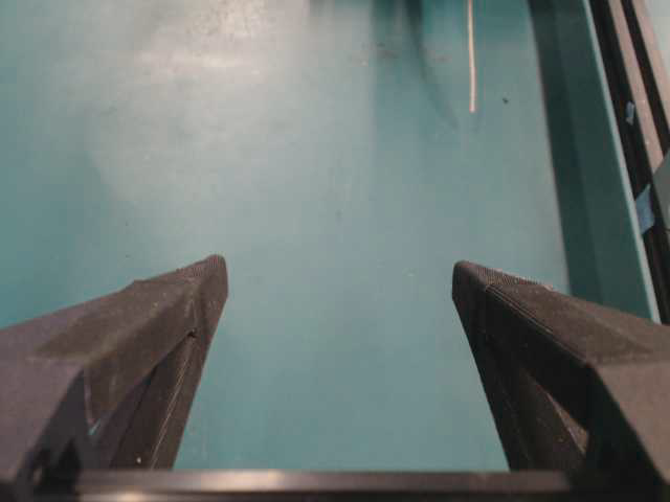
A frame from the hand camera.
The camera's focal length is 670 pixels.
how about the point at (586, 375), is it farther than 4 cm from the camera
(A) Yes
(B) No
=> (A)
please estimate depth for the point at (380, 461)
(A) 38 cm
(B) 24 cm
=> (B)
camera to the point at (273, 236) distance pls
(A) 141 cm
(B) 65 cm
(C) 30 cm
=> (C)
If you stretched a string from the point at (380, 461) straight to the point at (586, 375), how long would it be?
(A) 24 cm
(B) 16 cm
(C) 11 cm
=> (B)
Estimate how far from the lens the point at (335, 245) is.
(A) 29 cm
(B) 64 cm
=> (A)
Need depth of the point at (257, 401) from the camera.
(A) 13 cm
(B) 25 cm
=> (B)
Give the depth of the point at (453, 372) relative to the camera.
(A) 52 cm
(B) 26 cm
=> (B)
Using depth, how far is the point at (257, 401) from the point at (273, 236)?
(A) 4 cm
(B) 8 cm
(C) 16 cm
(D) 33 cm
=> (B)
